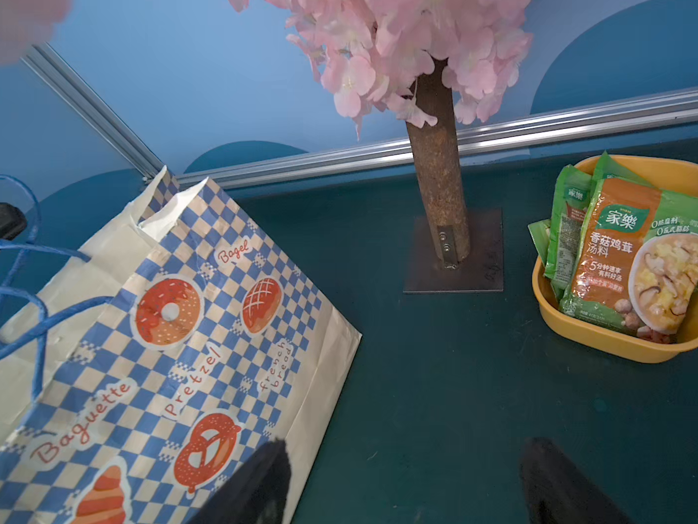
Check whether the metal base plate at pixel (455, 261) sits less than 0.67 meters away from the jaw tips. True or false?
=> true
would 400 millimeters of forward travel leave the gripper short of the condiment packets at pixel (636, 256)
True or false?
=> false
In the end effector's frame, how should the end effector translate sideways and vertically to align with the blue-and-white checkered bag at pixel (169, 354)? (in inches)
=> It's 7 inches left and 3 inches down in the gripper's frame.
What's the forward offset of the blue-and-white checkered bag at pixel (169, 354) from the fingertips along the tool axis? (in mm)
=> Something like 131 millimeters.
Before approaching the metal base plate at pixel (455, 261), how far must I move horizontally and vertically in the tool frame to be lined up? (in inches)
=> In the tool frame, pointing the fingers straight at the metal base plate at pixel (455, 261) calls for a shift of 3 inches right and 5 inches down.
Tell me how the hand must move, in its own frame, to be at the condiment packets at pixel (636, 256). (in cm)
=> The fingertips will meet the condiment packets at pixel (636, 256) after a gripper-frame move of 24 centimeters right, 5 centimeters down and 25 centimeters forward.
